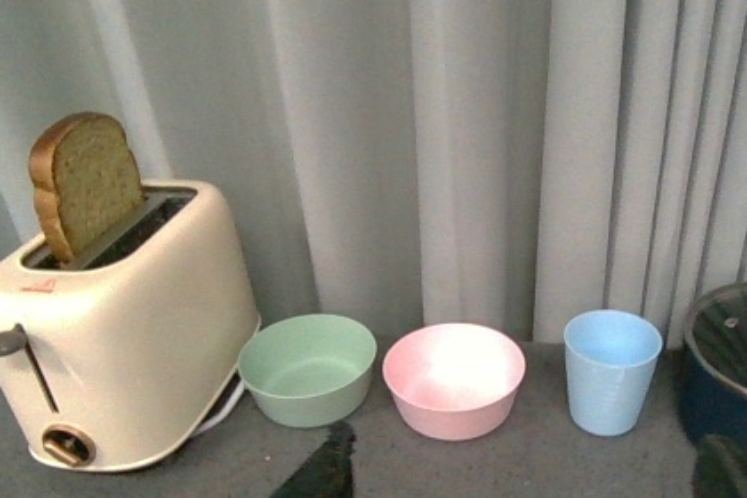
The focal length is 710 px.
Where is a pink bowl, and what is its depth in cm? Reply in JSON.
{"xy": [454, 376], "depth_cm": 62.0}
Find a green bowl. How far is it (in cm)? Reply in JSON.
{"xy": [305, 367], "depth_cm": 64.0}
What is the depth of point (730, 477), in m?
0.087
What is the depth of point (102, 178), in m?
0.544
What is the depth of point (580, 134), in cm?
54.6
